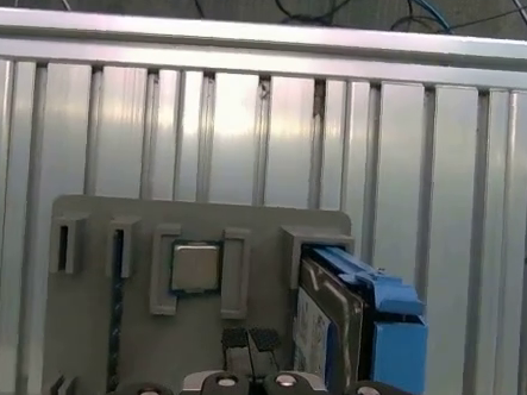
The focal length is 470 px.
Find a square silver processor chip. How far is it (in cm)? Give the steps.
Pixel: (194, 258)
Opposite edges: (194, 293), (196, 243)
Size in the image = √((196 − 194)² + (293 − 243)²) = 50 px
True size ≈ 3.4 cm
Distance = focal length × true size / size in the image = 470 × 3.4 / 50 = 32.0 cm
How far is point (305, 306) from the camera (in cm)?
27.4
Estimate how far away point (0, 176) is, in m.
0.34
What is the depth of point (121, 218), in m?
0.32
